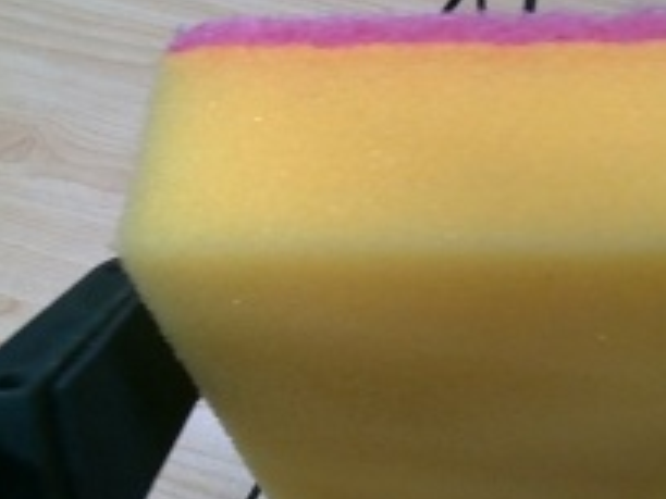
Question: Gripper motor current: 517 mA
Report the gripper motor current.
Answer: 517 mA

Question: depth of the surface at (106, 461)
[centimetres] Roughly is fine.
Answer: That's 7 cm.

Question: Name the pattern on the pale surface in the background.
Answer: Wood grain.

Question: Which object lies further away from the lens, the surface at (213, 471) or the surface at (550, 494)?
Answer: The surface at (213, 471) sits farther back.

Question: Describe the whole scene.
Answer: A yellow sponge with a pink layer along its top edge fills most of the view, close to the camera. A dark gripper finger is at the lower left, and a pale wood-grain surface lies behind. Parts of some thin black shapes show at the top edge.

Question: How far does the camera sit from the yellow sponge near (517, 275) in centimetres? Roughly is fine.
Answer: Its depth is about 5 cm.

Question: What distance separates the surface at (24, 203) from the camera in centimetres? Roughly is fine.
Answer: It's 27 cm away.

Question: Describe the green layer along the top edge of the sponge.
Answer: It's pink, not green.

